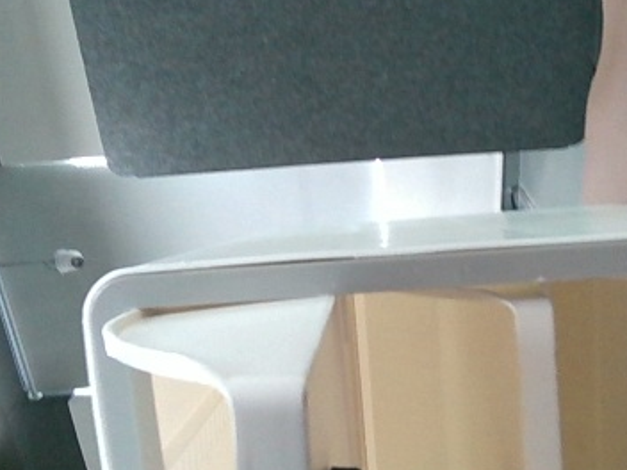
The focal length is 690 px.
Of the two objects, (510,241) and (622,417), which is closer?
(510,241)

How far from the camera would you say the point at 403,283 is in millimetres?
208

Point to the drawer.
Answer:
(275,426)

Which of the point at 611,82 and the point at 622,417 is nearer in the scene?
the point at 622,417

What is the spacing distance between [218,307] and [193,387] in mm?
64

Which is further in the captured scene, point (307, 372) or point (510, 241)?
point (510, 241)

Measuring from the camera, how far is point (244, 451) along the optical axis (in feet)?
0.380

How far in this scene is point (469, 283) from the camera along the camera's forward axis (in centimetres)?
20.7

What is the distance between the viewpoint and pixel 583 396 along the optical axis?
26.8cm

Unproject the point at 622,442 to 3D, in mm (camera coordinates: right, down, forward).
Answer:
(124, 83, 265)

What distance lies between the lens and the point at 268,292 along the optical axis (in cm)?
21.1

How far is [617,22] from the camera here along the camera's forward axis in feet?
1.781

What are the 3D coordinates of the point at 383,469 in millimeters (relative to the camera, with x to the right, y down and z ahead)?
(36, 120, 345)

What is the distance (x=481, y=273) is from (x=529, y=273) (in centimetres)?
1.4

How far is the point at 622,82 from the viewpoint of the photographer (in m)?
0.534

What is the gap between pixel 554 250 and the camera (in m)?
0.203

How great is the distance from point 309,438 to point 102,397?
0.115 meters

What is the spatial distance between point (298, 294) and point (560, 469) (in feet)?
0.331
